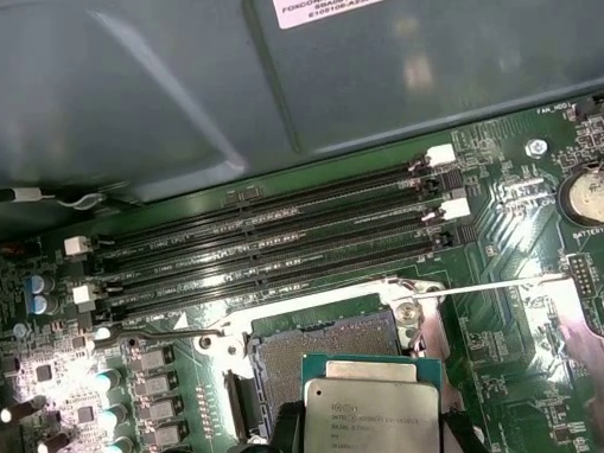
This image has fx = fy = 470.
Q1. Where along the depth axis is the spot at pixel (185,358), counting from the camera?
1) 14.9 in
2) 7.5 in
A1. 2

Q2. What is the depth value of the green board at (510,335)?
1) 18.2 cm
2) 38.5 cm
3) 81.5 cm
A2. 1

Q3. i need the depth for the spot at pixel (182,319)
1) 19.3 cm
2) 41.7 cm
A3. 1

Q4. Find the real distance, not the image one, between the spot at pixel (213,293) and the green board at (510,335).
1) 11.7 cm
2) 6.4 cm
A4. 1

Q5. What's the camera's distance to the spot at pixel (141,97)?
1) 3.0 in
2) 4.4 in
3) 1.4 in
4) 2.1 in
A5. 2

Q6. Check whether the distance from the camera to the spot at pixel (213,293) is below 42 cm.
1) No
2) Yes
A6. 2

